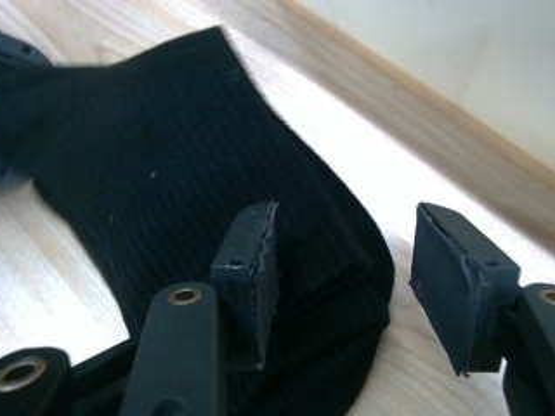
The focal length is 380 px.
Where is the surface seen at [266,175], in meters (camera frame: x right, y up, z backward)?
(-0.003, 0.009, -0.108)

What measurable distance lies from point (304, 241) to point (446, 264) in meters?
0.037

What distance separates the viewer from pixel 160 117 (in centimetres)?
11.8

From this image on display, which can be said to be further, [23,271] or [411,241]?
[23,271]

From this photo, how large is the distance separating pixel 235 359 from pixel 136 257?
0.059 metres

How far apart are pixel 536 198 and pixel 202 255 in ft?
0.360

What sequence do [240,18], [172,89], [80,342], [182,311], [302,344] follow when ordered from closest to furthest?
[182,311], [302,344], [172,89], [80,342], [240,18]

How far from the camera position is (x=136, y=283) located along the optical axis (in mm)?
116

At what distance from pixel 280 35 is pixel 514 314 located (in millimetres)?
138

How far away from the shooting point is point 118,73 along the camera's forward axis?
0.417 feet

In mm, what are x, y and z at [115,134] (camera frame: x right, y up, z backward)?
(-52, 24, -126)

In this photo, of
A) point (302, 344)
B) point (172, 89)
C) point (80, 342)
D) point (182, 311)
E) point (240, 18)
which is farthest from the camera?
point (240, 18)

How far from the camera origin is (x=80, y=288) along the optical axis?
148 mm

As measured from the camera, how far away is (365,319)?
0.094 metres

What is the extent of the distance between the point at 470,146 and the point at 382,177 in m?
0.033

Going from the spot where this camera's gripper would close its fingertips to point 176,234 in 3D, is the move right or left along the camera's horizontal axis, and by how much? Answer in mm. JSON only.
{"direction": "left", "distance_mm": 48}

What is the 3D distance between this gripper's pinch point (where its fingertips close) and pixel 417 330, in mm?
43

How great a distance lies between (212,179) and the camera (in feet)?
0.360

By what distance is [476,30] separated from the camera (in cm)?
9.1

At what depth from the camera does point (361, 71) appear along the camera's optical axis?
14.5 cm

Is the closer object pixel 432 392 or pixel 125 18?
pixel 432 392

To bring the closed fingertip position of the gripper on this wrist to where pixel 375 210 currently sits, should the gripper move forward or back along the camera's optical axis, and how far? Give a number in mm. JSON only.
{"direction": "forward", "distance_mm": 20}

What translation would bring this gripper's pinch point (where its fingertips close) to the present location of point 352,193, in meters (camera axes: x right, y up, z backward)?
(0.008, 0.012, -0.023)

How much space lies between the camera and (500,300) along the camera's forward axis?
62 mm

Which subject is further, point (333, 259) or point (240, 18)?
point (240, 18)

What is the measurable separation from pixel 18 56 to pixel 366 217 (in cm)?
12.8

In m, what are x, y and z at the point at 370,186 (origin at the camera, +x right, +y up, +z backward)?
(0.034, 0.008, -0.133)
